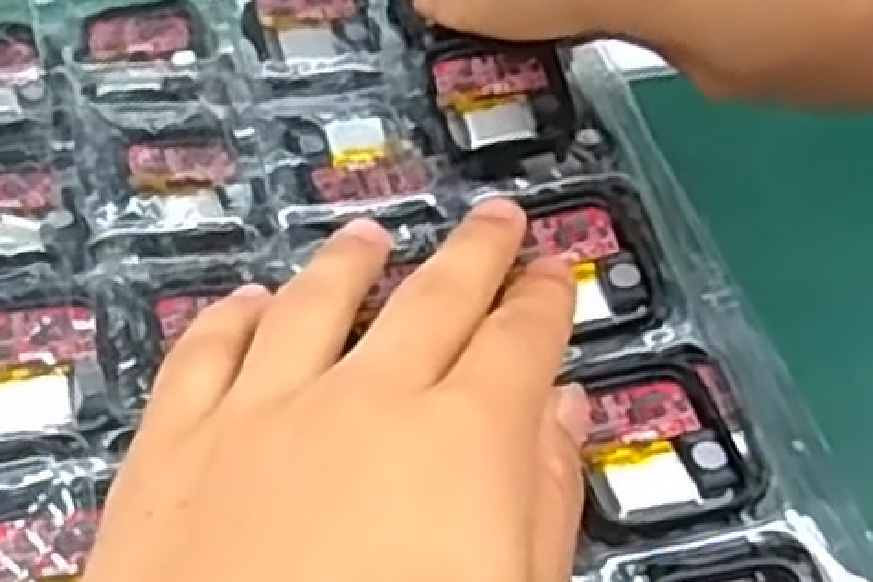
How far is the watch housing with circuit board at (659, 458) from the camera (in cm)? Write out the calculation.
Edges: (675, 351), (675, 531)
Physical size ~ 4.1 cm
Size in pixels = 531 - 351 = 180 px
Focal length ~ 1210 px
Depth = focal length * physical size / size in pixels = 1210 * 4.1 / 180 = 27.6 cm
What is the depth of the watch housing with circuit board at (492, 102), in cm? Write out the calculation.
Edges: (433, 109), (575, 109)
Physical size ~ 3.9 cm
Size in pixels = 575 - 433 = 142 px
Depth = focal length * physical size / size in pixels = 1210 * 3.9 / 142 = 33.2 cm
